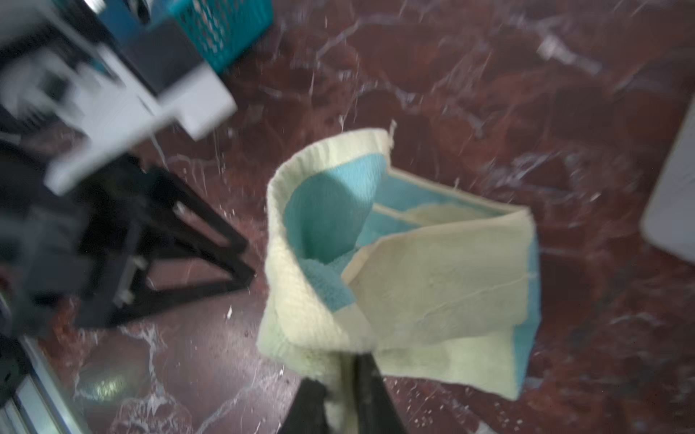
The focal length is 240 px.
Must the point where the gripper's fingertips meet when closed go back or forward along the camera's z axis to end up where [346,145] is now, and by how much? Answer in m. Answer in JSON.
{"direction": "forward", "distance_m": 0.022}

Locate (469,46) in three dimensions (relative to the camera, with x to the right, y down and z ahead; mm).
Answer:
(157, -194, 294)

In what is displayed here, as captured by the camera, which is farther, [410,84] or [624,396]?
[410,84]

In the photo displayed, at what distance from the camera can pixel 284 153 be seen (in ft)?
1.010

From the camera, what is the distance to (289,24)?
0.368 m

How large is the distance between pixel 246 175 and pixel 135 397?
0.844ft

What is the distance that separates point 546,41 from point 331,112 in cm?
25.3

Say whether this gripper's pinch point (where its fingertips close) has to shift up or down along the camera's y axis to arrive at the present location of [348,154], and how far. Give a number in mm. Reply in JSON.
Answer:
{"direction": "up", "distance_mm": 79}

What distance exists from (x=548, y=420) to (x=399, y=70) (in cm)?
35.2

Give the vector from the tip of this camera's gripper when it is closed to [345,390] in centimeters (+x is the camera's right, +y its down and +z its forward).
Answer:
(0.3, 0.0, -1.8)

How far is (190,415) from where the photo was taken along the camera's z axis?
0.810 ft

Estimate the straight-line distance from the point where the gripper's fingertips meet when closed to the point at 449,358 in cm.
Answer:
16.2

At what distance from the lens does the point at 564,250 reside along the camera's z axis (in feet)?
0.716

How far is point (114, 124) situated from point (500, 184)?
0.981ft

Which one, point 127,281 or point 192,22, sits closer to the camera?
point 127,281

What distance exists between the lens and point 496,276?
0.220m

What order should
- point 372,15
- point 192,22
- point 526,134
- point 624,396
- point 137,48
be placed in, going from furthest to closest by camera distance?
point 372,15 > point 192,22 > point 526,134 > point 624,396 > point 137,48

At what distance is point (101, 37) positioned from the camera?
0.115 m

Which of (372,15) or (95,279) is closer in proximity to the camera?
(95,279)

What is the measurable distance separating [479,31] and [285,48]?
0.257 meters

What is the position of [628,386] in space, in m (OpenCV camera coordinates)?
(0.222, 0.120, 0.187)

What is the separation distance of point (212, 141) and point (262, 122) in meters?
0.076

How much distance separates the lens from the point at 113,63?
113mm

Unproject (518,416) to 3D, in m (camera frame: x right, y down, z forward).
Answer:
(0.144, 0.148, 0.195)

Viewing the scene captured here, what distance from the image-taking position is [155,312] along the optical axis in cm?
14.1

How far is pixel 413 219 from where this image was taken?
0.820ft

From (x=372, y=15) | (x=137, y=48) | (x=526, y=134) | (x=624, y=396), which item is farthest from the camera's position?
(x=372, y=15)
